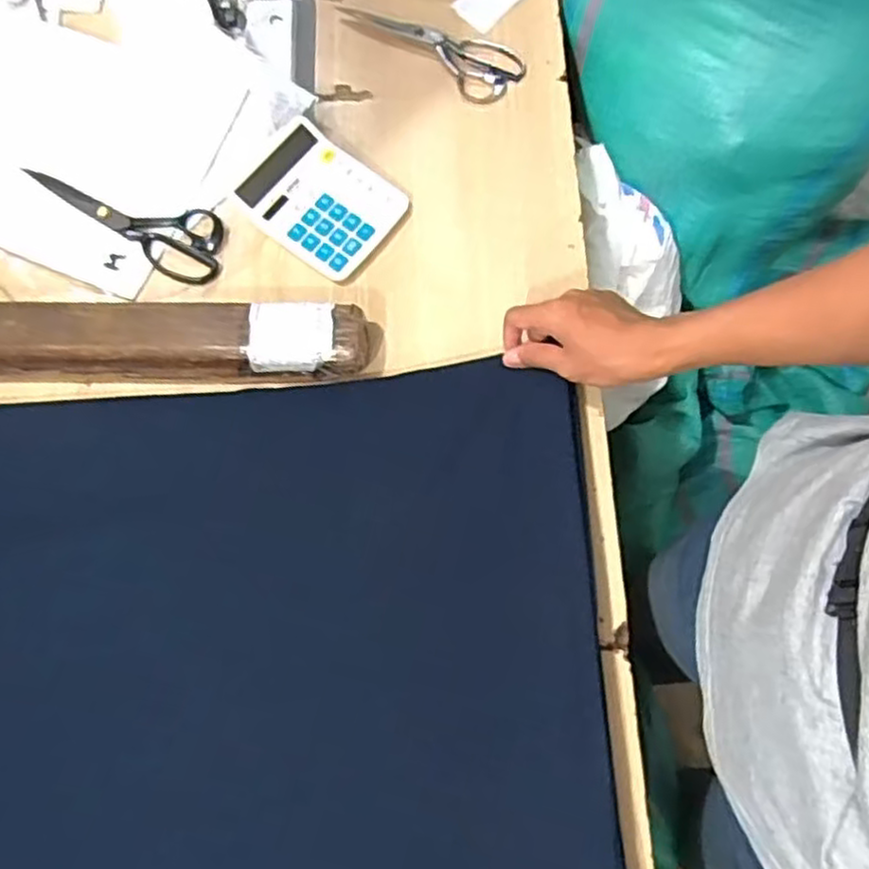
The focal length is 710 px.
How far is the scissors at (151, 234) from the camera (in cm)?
72.7
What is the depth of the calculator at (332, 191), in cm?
72.2
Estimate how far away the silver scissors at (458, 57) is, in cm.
80.4
